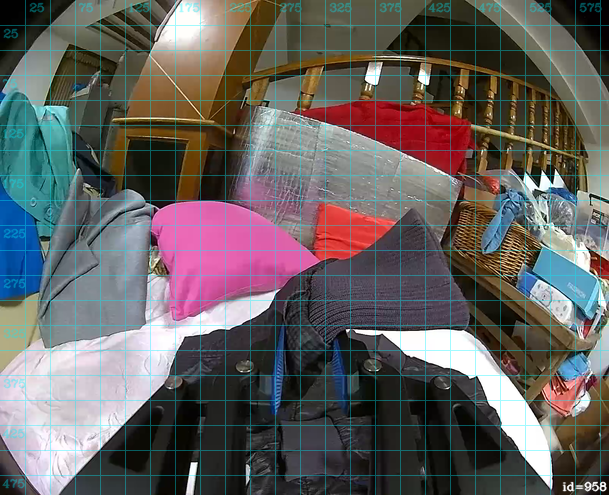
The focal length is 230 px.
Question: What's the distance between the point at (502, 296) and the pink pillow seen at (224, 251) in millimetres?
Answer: 922 mm

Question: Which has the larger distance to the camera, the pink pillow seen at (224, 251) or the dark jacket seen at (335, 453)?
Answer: the pink pillow

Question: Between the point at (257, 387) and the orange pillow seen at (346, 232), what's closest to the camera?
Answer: the point at (257, 387)

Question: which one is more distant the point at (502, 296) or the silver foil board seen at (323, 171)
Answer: the silver foil board seen at (323, 171)

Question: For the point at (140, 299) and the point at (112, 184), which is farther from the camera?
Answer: the point at (112, 184)

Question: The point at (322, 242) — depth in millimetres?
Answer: 899 mm

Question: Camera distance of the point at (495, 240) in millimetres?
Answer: 631 mm

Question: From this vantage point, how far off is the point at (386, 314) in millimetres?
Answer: 102 mm

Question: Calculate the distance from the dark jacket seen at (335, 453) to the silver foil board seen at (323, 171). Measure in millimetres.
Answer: 926 mm

